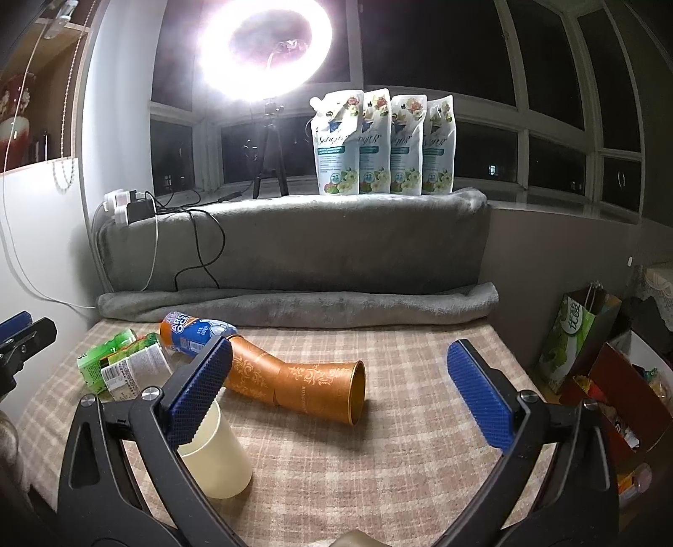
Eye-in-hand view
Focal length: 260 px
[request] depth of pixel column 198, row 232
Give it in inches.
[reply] ~15.8 in
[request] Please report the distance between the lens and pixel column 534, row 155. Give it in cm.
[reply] ~100.2 cm
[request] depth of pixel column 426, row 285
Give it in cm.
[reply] ~43.4 cm
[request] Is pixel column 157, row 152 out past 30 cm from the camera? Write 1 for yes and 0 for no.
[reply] 1
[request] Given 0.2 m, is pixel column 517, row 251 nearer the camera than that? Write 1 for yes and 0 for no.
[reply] 0
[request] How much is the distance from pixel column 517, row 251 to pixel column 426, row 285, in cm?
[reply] ~20.0 cm
